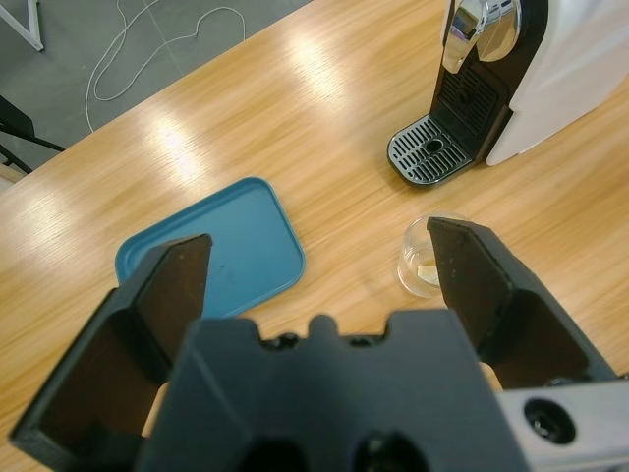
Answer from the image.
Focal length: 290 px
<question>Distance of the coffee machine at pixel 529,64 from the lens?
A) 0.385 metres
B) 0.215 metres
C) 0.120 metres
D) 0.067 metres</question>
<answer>B) 0.215 metres</answer>
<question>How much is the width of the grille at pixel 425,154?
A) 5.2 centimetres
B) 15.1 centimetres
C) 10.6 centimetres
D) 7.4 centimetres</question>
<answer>D) 7.4 centimetres</answer>
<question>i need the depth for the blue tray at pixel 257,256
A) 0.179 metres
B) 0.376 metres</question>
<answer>B) 0.376 metres</answer>
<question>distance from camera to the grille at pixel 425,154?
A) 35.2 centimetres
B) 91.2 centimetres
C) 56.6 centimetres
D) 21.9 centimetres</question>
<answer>A) 35.2 centimetres</answer>
